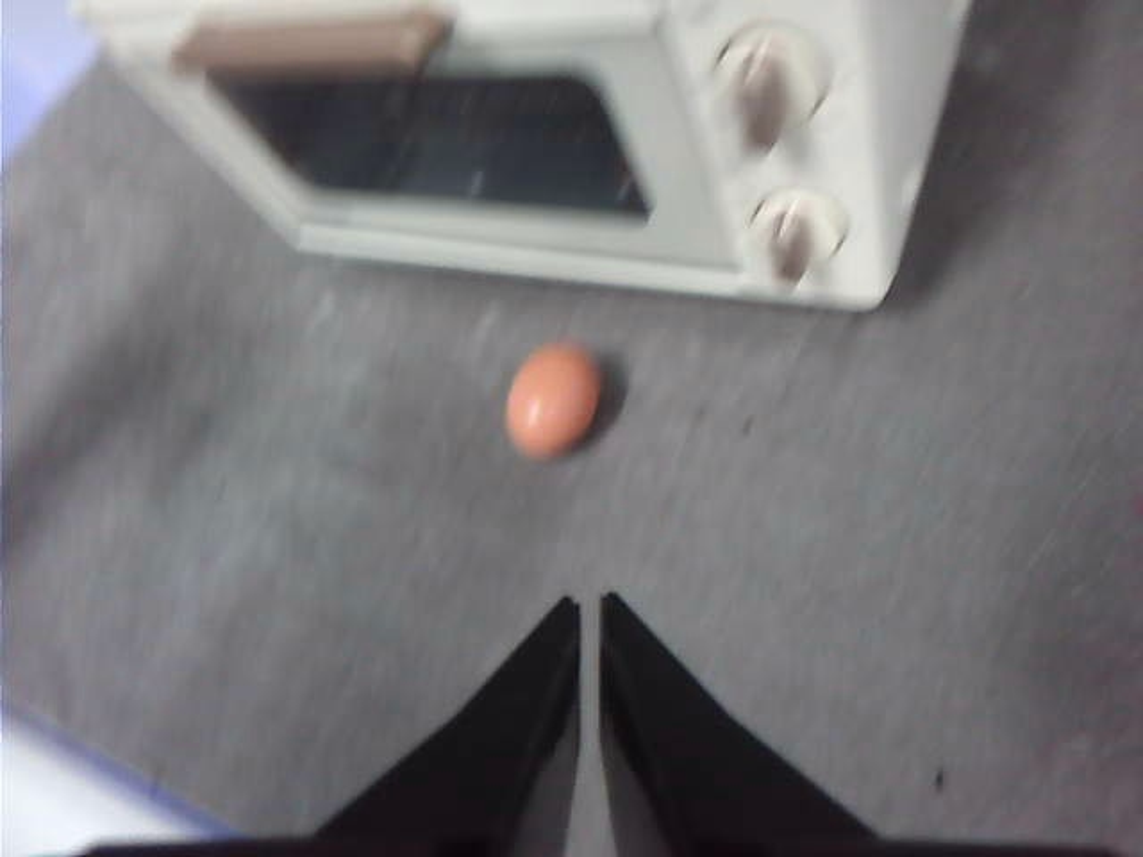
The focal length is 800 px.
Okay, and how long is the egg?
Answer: approx. 6.0 cm
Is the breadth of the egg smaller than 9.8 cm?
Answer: yes
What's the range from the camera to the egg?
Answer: approx. 37.7 cm
